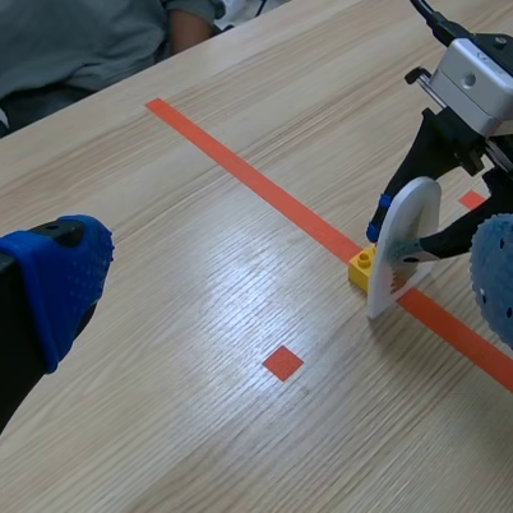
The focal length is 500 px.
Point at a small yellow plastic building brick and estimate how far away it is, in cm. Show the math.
Location: (359, 269)
Edges: (356, 285), (364, 249)
Apparent size = √((364 − 356)² + (285 − 249)²) = 37 px
Actual size ≈ 2.6 cm
Distance from the camera = focal length × actual size / apparent size = 500 × 2.6 / 37 = 35.1 cm
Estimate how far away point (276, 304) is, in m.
0.352
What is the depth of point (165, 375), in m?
0.322
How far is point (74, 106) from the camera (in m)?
0.524
